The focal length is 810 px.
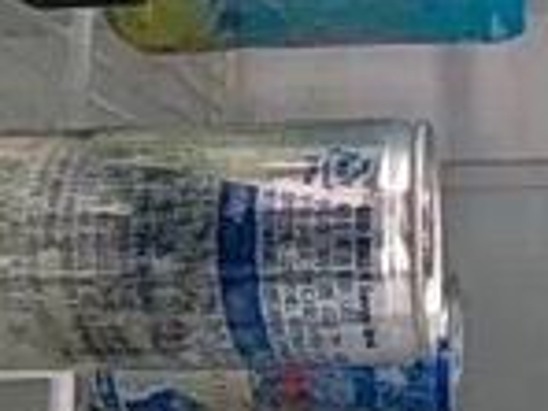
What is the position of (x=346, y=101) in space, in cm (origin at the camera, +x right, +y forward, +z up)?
(4.2, 45.8, 5.9)

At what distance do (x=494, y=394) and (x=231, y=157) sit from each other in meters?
0.308

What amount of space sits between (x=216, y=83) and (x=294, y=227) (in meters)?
0.326

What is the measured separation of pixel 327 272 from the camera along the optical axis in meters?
0.151

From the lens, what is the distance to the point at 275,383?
0.274 metres

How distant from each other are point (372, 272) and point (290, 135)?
0.115ft

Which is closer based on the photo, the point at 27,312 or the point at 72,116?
the point at 27,312

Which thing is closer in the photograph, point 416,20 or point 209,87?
point 416,20

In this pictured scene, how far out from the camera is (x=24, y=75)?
1.505 ft

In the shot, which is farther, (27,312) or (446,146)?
(446,146)

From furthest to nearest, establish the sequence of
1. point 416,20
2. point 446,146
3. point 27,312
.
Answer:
point 446,146, point 416,20, point 27,312

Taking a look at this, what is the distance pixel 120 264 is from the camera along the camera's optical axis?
160mm

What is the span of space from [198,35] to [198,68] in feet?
0.427

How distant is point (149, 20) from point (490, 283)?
0.227 metres

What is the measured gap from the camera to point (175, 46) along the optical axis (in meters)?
0.335

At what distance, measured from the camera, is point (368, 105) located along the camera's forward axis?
45.5 centimetres

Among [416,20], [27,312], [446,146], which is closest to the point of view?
[27,312]

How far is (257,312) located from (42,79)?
32.6 centimetres

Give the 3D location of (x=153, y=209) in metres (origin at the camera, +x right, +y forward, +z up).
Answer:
(-0.022, 0.160, -0.001)

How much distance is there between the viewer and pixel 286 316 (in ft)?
0.509

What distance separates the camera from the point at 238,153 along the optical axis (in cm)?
16.4

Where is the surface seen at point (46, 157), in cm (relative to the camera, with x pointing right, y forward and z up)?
(-4.4, 17.3, 1.0)

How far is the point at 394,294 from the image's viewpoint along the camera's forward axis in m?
0.150
